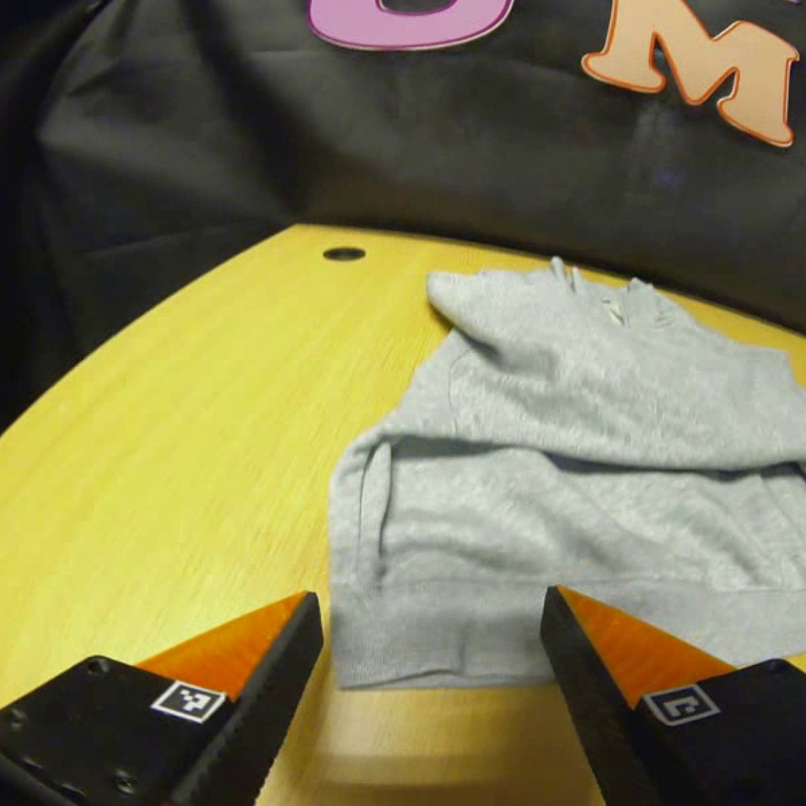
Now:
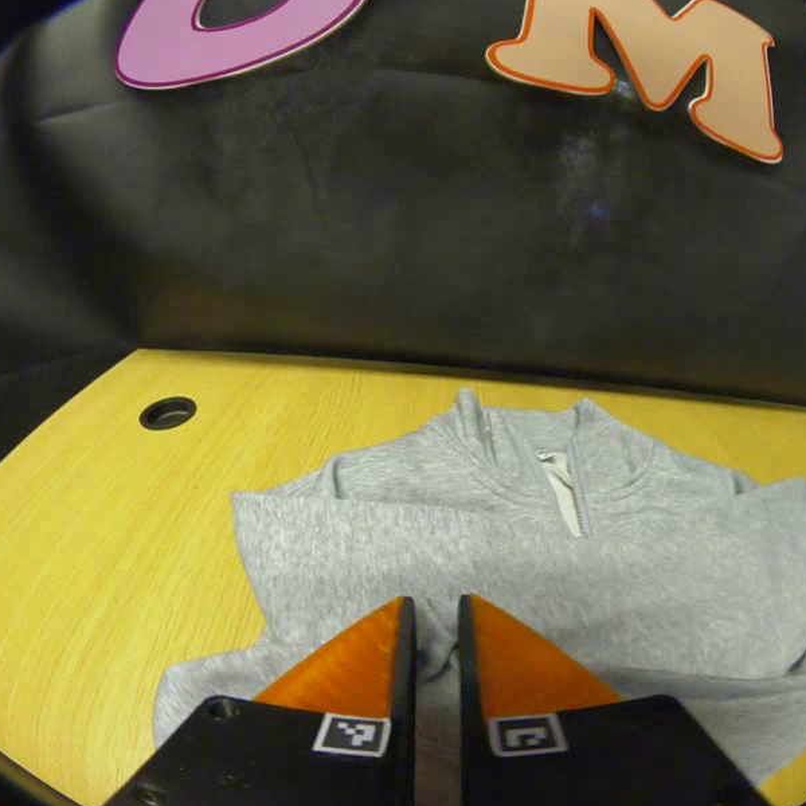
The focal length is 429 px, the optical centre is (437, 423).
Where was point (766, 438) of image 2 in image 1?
[765, 341]
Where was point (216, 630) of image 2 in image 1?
[417, 341]
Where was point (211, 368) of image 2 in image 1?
[366, 236]
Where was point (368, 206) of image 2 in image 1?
[502, 144]
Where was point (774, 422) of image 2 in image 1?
[775, 335]
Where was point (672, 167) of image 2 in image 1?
[704, 142]
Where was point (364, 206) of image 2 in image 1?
[499, 144]
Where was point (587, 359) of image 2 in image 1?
[636, 262]
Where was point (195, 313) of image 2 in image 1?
[362, 200]
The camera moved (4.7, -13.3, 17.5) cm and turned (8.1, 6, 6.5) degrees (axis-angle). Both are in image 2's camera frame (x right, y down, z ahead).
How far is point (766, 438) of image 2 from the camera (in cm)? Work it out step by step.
Match in image 1: (765, 341)
Lens distortion: too large to triangulate
Depth ≈ 37.4 cm
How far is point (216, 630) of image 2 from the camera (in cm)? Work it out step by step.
Match in image 1: (417, 341)
Lens distortion: too large to triangulate
Depth ≈ 16.1 cm
